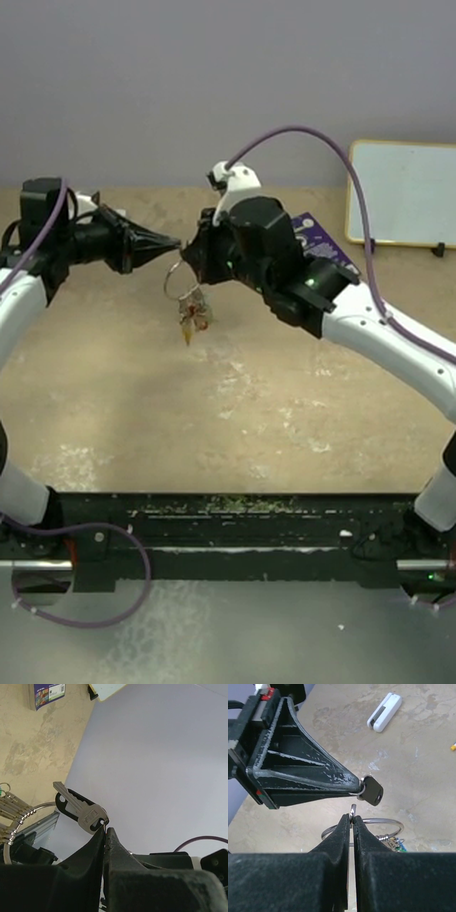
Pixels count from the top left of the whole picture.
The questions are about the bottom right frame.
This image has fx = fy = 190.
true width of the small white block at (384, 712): 4.5cm
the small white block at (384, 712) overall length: 10.5cm
